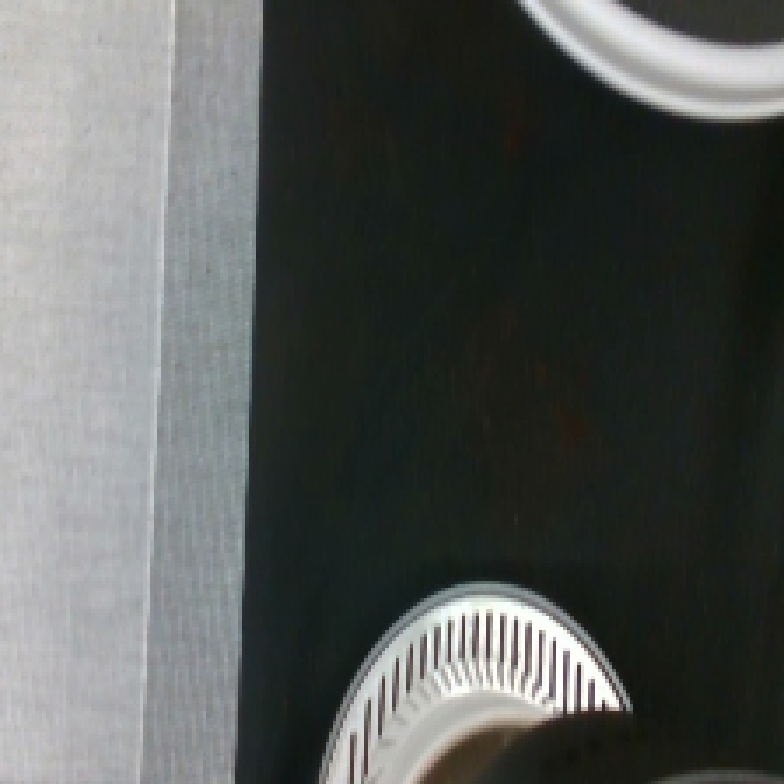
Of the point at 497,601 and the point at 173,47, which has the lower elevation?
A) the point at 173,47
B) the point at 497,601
A
